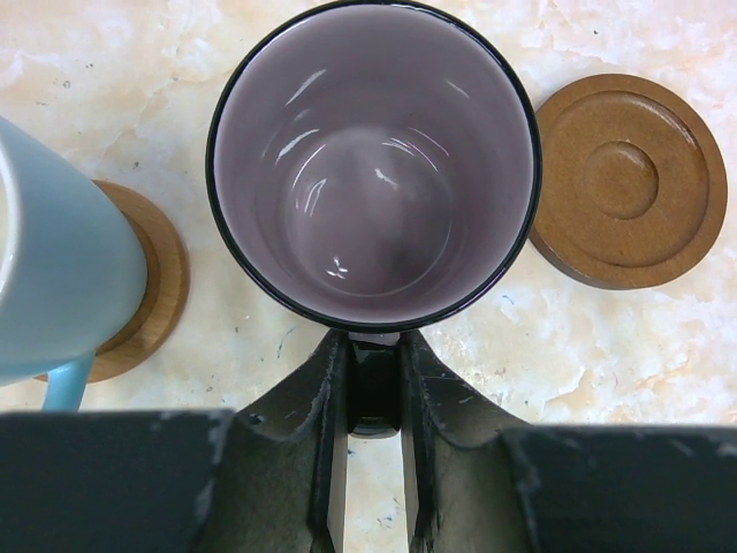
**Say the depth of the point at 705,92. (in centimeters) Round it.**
The distance between the lens and the point at 705,92 is 24 cm.

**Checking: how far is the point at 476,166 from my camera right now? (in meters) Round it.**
The point at 476,166 is at a depth of 0.14 m.

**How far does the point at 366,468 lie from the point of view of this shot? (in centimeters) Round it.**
The distance between the lens and the point at 366,468 is 20 cm.

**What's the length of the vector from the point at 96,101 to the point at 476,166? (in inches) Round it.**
Measured point to point, the point at 96,101 and the point at 476,166 are 7 in apart.

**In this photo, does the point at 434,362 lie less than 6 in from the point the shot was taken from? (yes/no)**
yes

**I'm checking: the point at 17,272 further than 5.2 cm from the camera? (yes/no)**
yes

